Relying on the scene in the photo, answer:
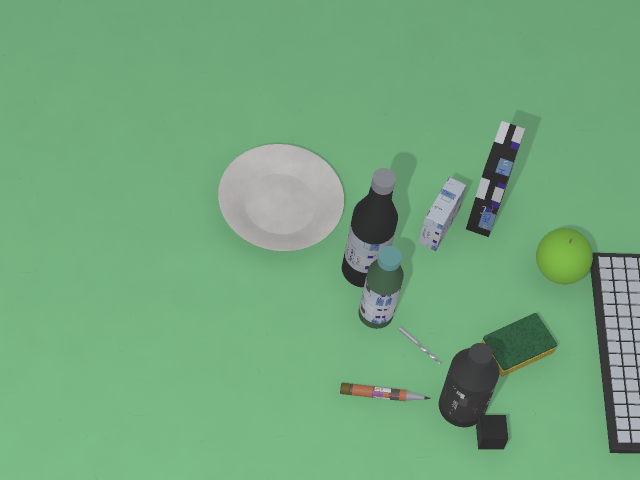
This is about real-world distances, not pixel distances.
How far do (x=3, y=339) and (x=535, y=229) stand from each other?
753 millimetres

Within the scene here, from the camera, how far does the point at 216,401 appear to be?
2.624m

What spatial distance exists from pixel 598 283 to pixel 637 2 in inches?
20.25

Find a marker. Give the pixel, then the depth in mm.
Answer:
(379, 392), 2638 mm

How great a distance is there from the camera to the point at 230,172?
9.140 ft

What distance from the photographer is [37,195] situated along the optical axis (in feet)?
9.054

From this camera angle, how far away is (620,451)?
8.646ft

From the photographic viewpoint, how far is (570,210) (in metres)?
2.832

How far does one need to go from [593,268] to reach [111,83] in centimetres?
73.2

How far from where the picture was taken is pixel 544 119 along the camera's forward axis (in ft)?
9.545

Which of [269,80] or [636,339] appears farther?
[269,80]

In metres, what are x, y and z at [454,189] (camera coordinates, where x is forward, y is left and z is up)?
(2.747, -0.184, 0.069)

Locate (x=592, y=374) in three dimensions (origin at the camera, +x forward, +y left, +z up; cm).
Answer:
(269.9, -36.7, -18.1)

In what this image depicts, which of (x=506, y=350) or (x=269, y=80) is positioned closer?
(x=506, y=350)

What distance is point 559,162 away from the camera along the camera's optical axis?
2873mm

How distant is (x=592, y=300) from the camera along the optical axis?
9.053 feet

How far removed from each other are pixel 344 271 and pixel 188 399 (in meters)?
0.286

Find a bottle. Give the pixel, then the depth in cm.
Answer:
(469, 385), 254.8 cm
